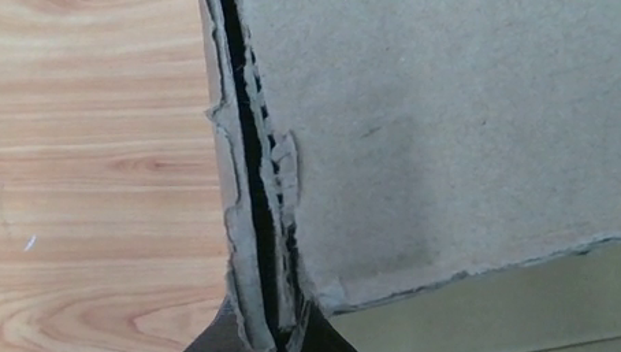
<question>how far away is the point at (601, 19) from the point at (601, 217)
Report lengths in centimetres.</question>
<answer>2.6 centimetres</answer>
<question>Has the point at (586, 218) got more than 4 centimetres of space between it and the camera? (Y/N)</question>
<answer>Y</answer>
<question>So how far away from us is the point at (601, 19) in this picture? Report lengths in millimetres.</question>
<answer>76 millimetres</answer>
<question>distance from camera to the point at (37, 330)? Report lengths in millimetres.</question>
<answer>235 millimetres</answer>
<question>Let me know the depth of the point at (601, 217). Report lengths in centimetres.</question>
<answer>6.6 centimetres</answer>
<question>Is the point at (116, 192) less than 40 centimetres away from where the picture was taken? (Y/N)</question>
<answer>Y</answer>
